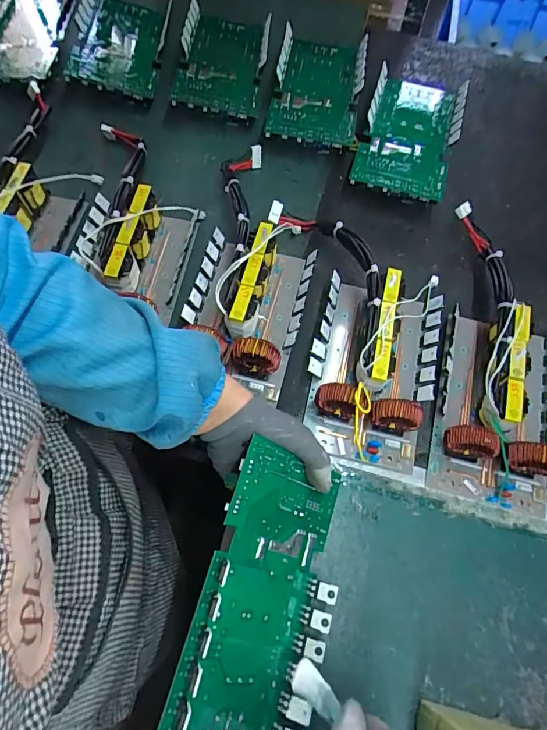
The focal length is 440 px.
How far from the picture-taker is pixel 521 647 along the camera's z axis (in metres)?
0.411

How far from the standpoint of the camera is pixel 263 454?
1.225ft

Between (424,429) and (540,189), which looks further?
(540,189)

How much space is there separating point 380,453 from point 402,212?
0.350m

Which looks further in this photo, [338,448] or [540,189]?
[540,189]

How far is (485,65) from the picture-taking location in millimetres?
814

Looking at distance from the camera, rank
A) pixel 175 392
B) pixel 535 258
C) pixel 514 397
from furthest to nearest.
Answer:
pixel 535 258 → pixel 514 397 → pixel 175 392

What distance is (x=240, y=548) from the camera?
1.157ft

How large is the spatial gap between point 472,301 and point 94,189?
529mm

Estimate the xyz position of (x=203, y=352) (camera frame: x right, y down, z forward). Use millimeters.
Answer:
(-54, -10, 343)

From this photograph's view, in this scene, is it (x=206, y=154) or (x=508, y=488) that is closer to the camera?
(x=508, y=488)

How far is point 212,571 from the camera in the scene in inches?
13.18

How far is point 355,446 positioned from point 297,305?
0.592ft

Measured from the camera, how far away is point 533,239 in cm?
64.9

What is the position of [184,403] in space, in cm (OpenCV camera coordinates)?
(-6.6, 2.9, 32.8)

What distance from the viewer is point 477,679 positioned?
39.9cm

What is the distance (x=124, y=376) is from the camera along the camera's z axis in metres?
0.329

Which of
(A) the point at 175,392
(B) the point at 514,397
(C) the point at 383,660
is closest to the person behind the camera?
(A) the point at 175,392

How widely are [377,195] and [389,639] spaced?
53.8 cm

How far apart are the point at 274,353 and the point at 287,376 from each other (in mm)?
39

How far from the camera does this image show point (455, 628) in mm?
415

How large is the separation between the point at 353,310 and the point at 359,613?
0.327m

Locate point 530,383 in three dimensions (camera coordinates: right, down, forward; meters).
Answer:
(0.308, 0.022, 0.527)
